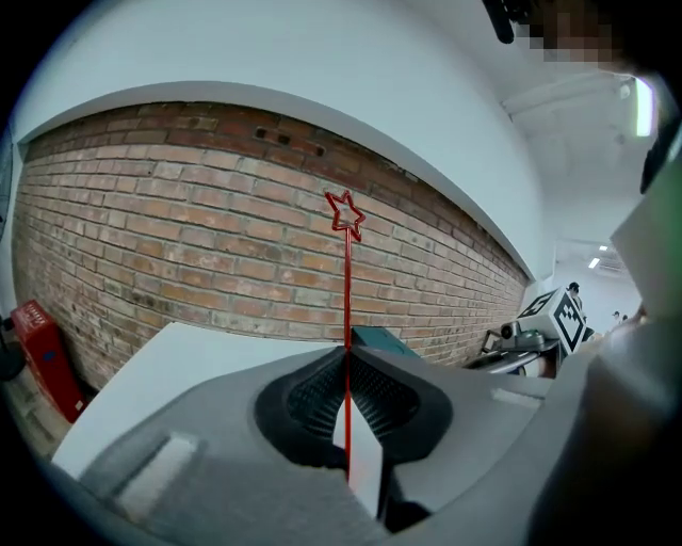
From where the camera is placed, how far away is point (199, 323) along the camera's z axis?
0.389 metres

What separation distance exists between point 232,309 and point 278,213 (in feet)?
1.048

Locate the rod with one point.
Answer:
(347,278)

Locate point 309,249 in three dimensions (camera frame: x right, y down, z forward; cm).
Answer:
(-10.2, -6.4, 48.3)

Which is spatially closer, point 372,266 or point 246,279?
point 246,279

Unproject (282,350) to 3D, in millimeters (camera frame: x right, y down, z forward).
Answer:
(-182, 243, 441)

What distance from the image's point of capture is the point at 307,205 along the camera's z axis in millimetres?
461

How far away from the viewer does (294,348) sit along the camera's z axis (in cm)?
46.6

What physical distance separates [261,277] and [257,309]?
0.333ft

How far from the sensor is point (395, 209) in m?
0.570

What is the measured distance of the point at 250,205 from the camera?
40.4 cm

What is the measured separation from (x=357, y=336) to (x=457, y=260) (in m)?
0.668

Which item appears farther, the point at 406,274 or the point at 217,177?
the point at 406,274

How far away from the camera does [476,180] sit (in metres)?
0.534

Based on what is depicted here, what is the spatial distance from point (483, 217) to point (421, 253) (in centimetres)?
40.4

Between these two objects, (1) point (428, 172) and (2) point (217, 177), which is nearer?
(2) point (217, 177)

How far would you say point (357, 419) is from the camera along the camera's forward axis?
0.271 meters

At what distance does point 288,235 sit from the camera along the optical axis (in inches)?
17.89
